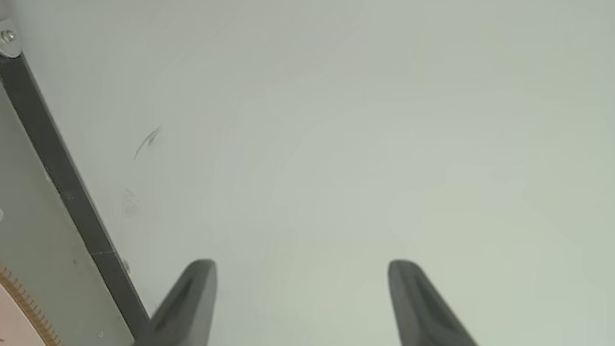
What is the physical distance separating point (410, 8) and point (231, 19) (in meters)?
0.159

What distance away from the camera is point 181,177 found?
487 millimetres

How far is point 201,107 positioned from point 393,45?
0.196 metres

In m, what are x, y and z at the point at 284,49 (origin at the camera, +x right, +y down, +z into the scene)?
(-0.021, -0.113, 0.415)

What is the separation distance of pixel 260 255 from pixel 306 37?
0.826ft

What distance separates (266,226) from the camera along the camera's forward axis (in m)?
0.498

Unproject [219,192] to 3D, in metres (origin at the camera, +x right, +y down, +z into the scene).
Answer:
(-0.098, 0.022, 0.487)

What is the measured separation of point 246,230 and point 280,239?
40 mm

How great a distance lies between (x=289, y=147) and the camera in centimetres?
45.4

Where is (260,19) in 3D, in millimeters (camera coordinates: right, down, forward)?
(-43, -138, 408)

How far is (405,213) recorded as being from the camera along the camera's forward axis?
469mm

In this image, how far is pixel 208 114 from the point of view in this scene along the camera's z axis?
1.483 ft

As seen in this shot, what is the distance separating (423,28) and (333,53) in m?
0.081

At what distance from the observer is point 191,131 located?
0.463 metres

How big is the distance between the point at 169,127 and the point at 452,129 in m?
0.287

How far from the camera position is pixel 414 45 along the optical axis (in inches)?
15.72

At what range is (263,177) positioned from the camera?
473 millimetres

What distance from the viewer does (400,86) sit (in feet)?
1.364
